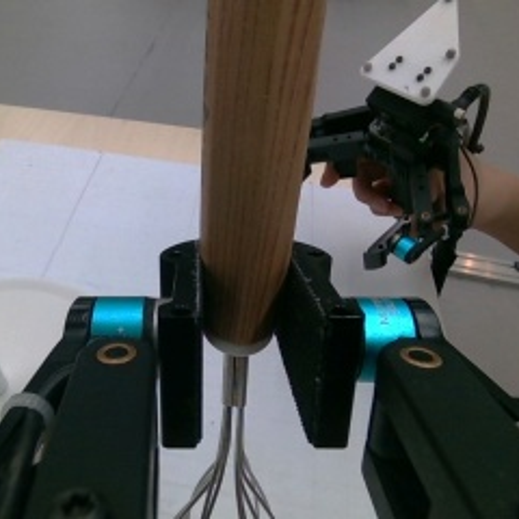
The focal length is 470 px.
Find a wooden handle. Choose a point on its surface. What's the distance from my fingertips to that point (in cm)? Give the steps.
Where the fingertips would meet: at (239, 286), depth: about 11.2 cm
Wooden handle: at (262, 31), depth: about 7.2 cm
Ahead = object depth - fingertip depth = 7.2 - 11.2 = -4.0 cm
Right of the fingertips: about 0.0 cm
Down from the fingertips: about -4.2 cm
Total distance = sqrt(ahead^2 + right^2 + down^2) = sqrt((-4.0)^2 + 0.0^2 + (-4.2)^2) = 5.8 cm
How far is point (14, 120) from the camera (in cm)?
63.0
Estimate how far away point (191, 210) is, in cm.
49.9
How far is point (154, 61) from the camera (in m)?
2.065
